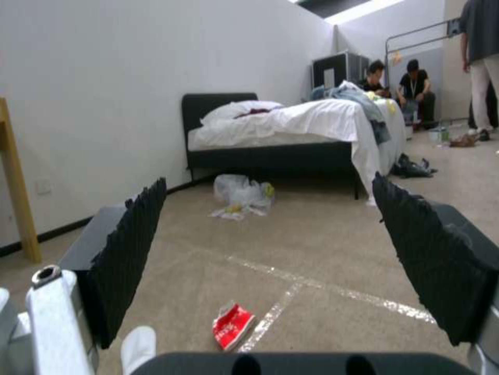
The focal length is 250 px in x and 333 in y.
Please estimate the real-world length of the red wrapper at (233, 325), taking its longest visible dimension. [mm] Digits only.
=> 147
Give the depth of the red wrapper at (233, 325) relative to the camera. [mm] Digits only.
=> 843
